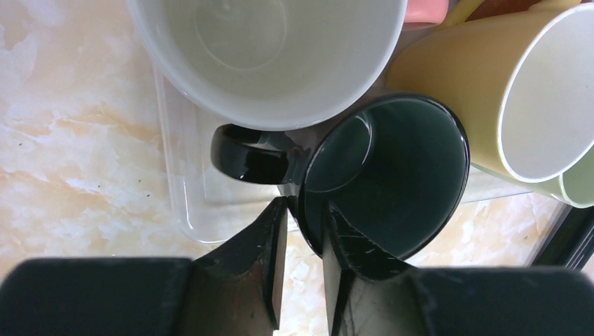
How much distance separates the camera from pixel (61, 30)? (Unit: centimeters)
About 15.1 centimeters
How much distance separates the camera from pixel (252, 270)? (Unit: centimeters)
About 6.8 centimeters
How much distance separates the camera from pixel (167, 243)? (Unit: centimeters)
About 20.6 centimeters
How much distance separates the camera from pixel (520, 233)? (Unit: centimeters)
About 33.7 centimeters
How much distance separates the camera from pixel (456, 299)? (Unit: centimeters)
About 3.1 centimeters
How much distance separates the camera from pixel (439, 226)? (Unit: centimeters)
About 15.5 centimeters
